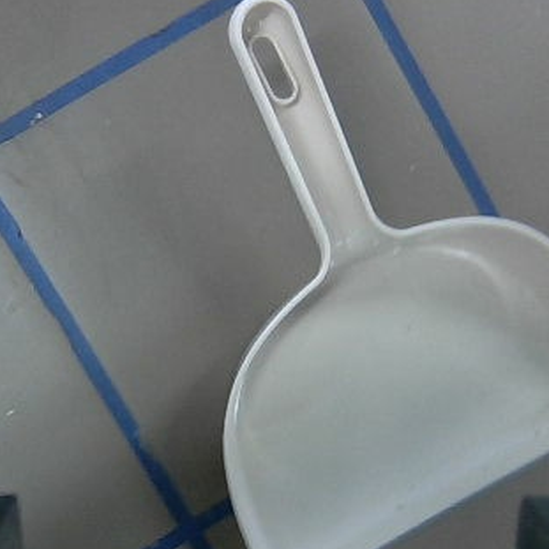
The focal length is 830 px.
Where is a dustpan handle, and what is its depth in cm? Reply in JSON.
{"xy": [269, 37], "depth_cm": 43.2}
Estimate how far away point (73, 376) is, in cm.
46.9
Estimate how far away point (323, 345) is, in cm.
44.6
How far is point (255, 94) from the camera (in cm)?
44.3
